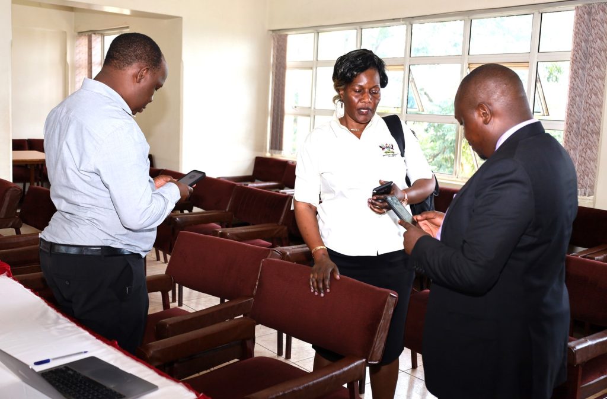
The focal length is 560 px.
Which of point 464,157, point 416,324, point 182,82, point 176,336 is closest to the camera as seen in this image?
point 176,336

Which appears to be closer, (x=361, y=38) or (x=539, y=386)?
(x=539, y=386)

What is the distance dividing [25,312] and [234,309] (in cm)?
90

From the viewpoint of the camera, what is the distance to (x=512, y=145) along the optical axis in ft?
4.54

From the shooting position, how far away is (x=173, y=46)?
7781mm

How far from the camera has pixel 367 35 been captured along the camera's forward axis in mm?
7301

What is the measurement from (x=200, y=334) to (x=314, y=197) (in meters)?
0.71

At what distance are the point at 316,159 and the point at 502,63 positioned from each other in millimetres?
4396

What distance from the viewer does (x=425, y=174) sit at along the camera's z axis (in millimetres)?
2418

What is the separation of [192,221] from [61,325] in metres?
3.16

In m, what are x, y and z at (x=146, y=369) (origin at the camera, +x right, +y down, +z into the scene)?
(-0.43, 0.46, 1.51)

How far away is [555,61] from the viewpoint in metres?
5.60

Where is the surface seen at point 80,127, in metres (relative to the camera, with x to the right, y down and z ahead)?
(-0.70, -0.22, 1.74)

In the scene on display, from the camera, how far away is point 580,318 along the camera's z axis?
2.87 metres

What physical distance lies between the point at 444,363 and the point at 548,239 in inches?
17.4

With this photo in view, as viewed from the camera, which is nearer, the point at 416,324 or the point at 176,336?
the point at 176,336

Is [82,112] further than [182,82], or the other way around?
[182,82]

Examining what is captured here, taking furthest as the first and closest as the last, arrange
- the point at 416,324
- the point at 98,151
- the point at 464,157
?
1. the point at 464,157
2. the point at 416,324
3. the point at 98,151

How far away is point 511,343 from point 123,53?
146 centimetres

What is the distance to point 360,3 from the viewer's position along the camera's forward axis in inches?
280

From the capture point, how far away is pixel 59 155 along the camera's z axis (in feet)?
5.91

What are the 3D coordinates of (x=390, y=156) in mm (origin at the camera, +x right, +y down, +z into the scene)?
(364, -177, 2318)

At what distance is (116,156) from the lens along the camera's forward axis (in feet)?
5.65
